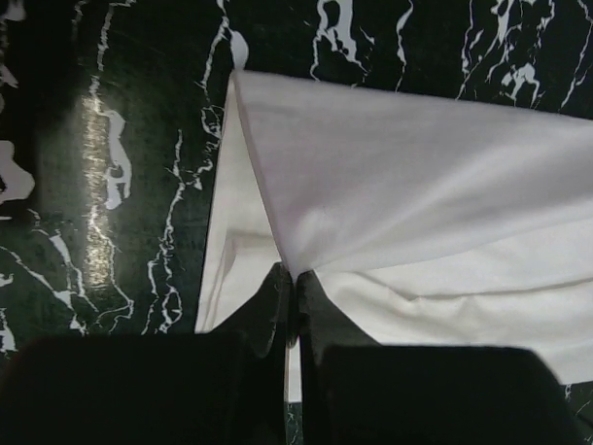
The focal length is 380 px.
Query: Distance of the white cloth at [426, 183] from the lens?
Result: ~230 mm
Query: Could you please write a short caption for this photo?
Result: A black gripper reaches over a folded white cloth on a dark marbled surface.
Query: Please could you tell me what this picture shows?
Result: It shows a white folded cloth on a dark, white-veined surface, with the black fingers of a gripper at the bottom.
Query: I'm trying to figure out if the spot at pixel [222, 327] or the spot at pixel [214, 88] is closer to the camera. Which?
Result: the spot at pixel [222, 327]
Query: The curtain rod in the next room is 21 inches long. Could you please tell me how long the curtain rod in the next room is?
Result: The curtain rod in the next room is 21 inches long.
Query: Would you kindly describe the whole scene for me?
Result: A white cloth, partly folded over itself, lies on a dark green-black surface with white marble-like veins. Black gripper fingers come in from the bottom of the view and meet near a fold of the cloth. A patch of light reflects off the shiny surface on the left.
